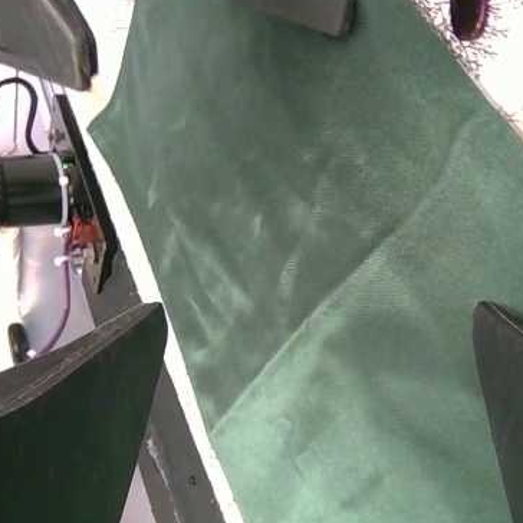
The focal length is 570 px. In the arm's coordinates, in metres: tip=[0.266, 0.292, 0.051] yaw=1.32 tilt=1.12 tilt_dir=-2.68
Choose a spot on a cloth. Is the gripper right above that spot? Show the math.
Cloth: at (331, 197)
Spot straight below the gripper: (420, 297)
Offset right in the image: about -0.043 m
Offset up in the image: about 0.028 m
Image right, in the arm's axes = (cos(yaw), sin(yaw)) = (cos(1.32), sin(1.32)) = (0.248, 0.969)
Image up, in the arm's axes = (-sin(yaw), cos(yaw)) = (-0.969, 0.248)
Move = offset right * image right + offset up * image up = -0.043 * (0.248, 0.969) + 0.028 * (-0.969, 0.248) = (-0.038, -0.035) m
Goal = tip + move = (0.266, 0.292) + (-0.038, -0.035) = (0.228, 0.257) m
Length of the move = sqrt((-0.038)^2 + (-0.035)^2) = 0.052 m
Lined up (within 0.02 m)? 0.052 >= 0.02, so no
